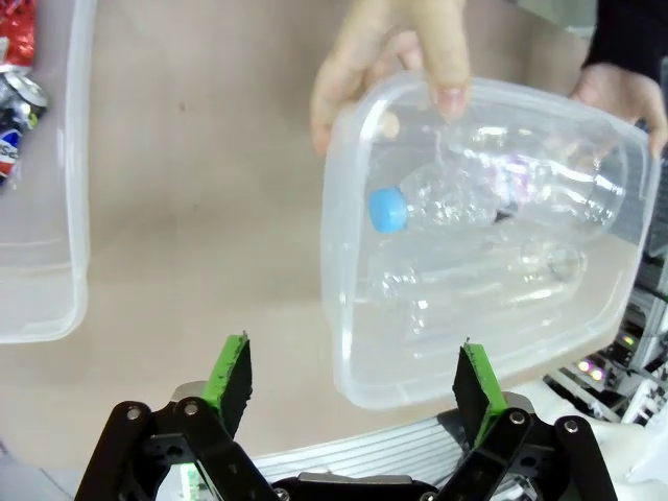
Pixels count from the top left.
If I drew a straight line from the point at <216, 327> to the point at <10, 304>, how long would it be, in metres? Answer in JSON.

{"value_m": 0.234}

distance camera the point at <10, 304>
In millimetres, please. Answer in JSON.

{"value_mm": 290}

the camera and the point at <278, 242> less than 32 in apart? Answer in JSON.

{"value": true}

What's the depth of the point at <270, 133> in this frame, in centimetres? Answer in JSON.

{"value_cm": 33.3}

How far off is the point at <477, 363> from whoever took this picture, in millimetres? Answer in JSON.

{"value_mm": 121}

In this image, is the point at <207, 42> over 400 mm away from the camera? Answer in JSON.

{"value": false}

